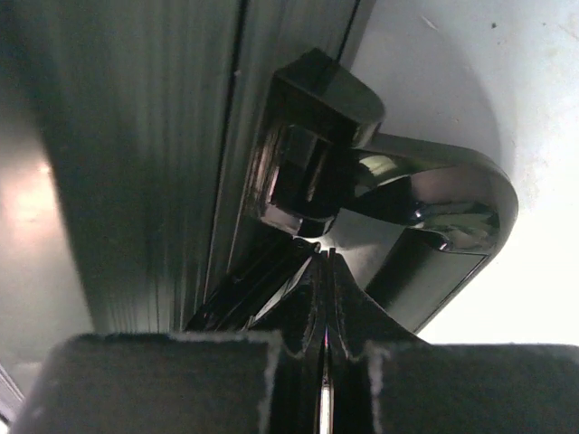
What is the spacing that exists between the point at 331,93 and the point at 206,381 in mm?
51

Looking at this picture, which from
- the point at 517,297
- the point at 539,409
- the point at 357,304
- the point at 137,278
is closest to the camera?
the point at 539,409

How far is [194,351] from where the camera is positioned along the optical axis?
0.03 m

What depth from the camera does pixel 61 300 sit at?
0.195 feet

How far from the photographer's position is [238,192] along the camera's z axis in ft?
0.27

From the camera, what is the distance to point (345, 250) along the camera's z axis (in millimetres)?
133

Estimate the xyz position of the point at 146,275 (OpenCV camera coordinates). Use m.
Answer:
(-0.025, 0.010, 0.071)

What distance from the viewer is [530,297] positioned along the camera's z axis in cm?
11.7

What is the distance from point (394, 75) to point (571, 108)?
44mm

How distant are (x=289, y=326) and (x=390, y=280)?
46 mm

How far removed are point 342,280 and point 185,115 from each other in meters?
0.07

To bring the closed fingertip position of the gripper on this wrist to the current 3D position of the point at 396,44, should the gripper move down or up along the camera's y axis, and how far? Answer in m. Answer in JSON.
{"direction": "up", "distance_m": 0.062}

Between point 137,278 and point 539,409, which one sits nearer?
point 539,409

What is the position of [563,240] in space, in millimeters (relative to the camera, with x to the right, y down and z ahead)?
(77, 7, 102)

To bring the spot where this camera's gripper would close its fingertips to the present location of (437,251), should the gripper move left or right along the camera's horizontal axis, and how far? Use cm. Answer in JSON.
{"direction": "right", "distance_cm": 2.4}

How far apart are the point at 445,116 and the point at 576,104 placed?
0.03m

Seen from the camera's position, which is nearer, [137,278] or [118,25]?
[118,25]

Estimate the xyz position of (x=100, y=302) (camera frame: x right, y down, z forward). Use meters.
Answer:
(-0.029, 0.013, 0.065)

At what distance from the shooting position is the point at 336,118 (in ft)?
0.22

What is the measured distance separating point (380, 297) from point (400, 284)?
10 millimetres

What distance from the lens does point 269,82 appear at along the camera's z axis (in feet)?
0.22

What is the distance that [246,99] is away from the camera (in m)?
0.06

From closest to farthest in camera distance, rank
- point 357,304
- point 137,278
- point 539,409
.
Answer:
point 539,409, point 137,278, point 357,304

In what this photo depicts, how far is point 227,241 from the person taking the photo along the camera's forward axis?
0.09 meters

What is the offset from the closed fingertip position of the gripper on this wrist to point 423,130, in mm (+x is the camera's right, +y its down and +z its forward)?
(24, -42, -41)

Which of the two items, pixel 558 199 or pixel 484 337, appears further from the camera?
pixel 484 337

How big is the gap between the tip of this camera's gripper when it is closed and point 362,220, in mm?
32
